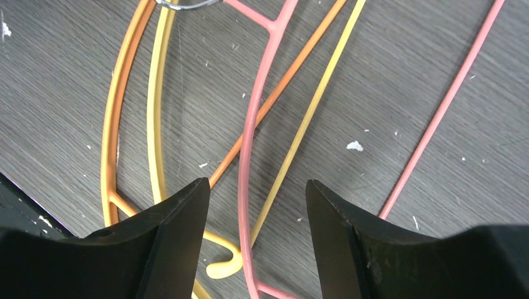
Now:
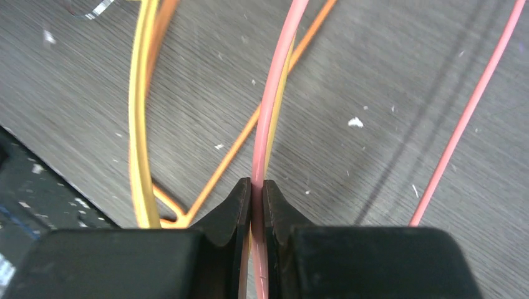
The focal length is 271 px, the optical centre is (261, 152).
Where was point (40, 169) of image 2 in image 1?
out of view
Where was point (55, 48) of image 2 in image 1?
[13, 43]
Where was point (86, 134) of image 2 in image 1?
[51, 144]
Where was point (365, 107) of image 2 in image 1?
[366, 130]
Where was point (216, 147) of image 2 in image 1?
[199, 166]
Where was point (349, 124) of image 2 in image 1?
[347, 147]
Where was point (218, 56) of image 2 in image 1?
[205, 64]
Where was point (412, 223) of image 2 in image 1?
hidden
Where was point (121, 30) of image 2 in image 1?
[93, 27]
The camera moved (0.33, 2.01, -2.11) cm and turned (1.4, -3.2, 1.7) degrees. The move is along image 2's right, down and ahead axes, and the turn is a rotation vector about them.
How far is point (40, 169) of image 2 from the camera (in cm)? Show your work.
Same point in image 1: out of view, so can't triangulate
Depth ≈ 25.3 cm
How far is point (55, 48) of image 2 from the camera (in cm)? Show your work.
Same point in image 1: (13, 43)
Lens distortion: small
With the camera's turn undone = (13, 43) rotated by (-1.4, 3.2, -1.7) degrees = (39, 62)
Parallax in x = 39 - 55 = -16 px
Pixels from centre = 39 - 261 = -222 px
Depth = (focal length × move right - pixels from centre × move ahead) / parallax = (271 × 0.33 - (-222) × (-2.11)) / (-16) = (89.43 - 468.42) / (-16) = -378.99 / (-16) = 23.7 cm
